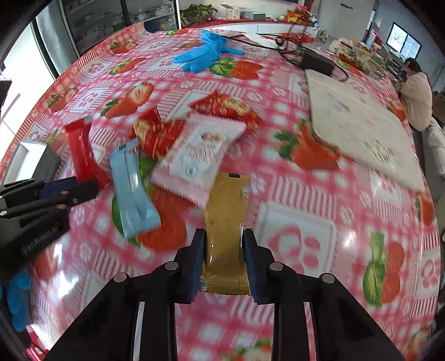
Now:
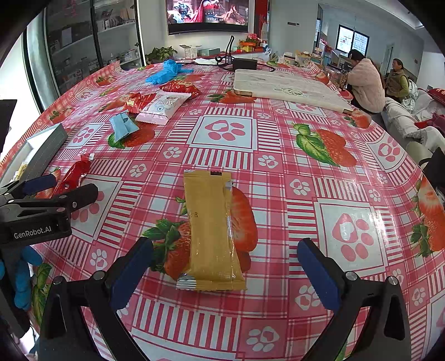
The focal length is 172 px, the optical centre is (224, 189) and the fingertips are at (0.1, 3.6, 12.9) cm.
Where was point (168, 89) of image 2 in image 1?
[207, 111]
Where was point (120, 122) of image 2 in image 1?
[125, 184]
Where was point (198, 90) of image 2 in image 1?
[257, 118]
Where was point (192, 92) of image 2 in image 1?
[247, 122]
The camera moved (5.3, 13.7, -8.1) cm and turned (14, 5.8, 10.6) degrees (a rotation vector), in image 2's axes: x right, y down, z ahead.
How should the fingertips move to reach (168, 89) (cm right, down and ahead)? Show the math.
Match in image 1: (207, 111)
Lens distortion: too large to triangulate
Depth ≈ 23.7 cm
Right of the camera ≈ -9.1 cm
Down from the camera ≈ -16.5 cm
From the fingertips = (right, down, depth) − fingertips = (-9.1, -16.5, 23.7) − (0.1, 3.6, 12.9) = (-9.2, -20.1, 10.8) cm
Is that point where the fingertips would close? no
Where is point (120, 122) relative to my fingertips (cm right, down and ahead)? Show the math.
Match in image 1: (125, 184)
Lens distortion: too large to triangulate
Depth ≈ 19.4 cm
Right of the camera ≈ -14.4 cm
Down from the camera ≈ -9.4 cm
From the fingertips = (right, down, depth) − fingertips = (-14.4, -9.4, 19.4) − (0.1, 3.6, 12.9) = (-14.5, -13.0, 6.5) cm
Is that point where the fingertips would close? no
